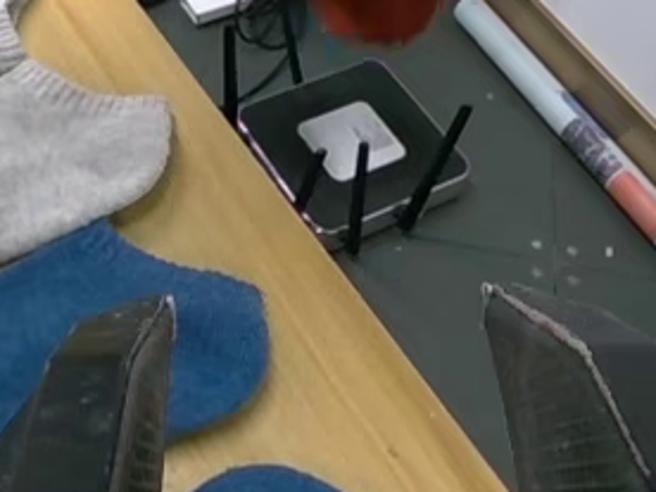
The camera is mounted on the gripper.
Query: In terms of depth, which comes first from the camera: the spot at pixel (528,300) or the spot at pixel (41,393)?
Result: The spot at pixel (41,393).
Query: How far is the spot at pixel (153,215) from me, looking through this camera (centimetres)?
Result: 36.4 centimeters.
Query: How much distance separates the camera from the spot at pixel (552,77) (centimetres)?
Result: 134.1 centimeters.
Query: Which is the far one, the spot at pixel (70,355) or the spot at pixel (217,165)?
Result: The spot at pixel (217,165).
